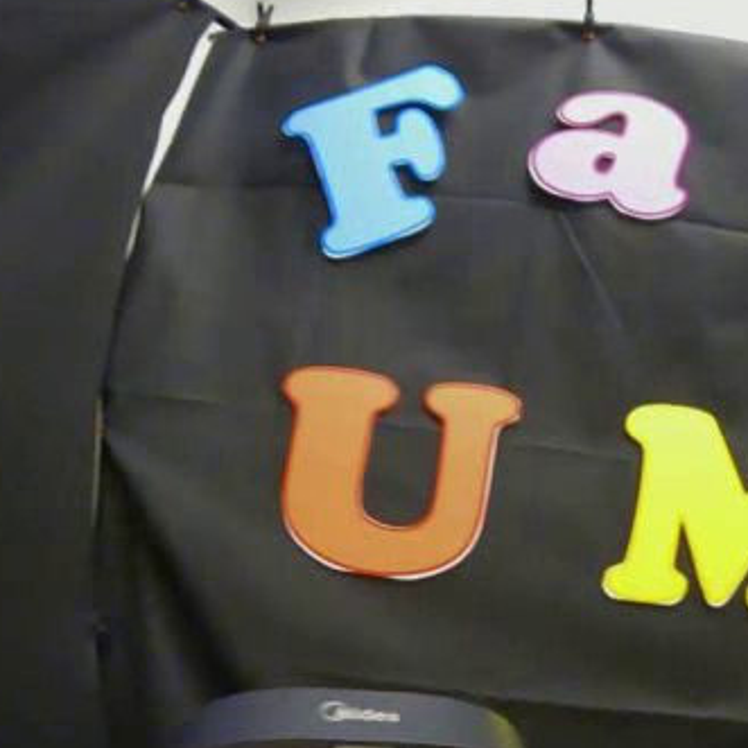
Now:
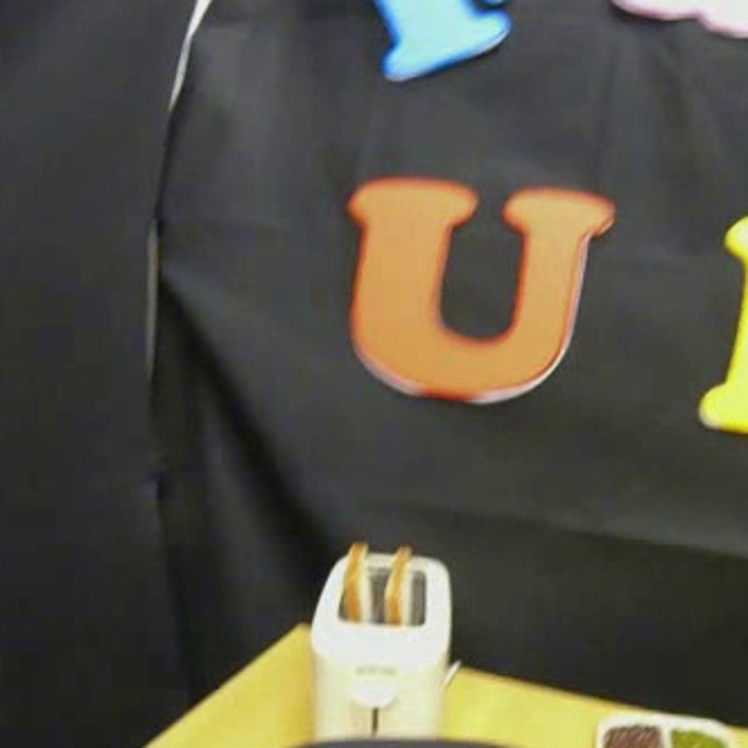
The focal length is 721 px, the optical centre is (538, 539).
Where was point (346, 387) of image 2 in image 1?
[278, 562]
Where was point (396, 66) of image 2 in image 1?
[332, 244]
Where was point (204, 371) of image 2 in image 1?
[143, 540]
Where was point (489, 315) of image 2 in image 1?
[409, 500]
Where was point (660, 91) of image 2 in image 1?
[570, 277]
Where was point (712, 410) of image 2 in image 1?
[614, 584]
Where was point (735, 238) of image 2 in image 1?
[632, 425]
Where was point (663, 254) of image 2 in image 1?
[567, 440]
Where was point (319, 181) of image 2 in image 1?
[257, 359]
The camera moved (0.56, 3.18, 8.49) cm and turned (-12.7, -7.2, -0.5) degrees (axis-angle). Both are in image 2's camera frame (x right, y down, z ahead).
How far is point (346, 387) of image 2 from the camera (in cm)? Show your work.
Match in image 1: (278, 562)
Lens distortion: too large to triangulate
Depth by eye ≈ 83.2 cm
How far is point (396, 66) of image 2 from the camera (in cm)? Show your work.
Match in image 1: (332, 244)
Lens distortion: too large to triangulate
Depth by eye ≈ 70.0 cm
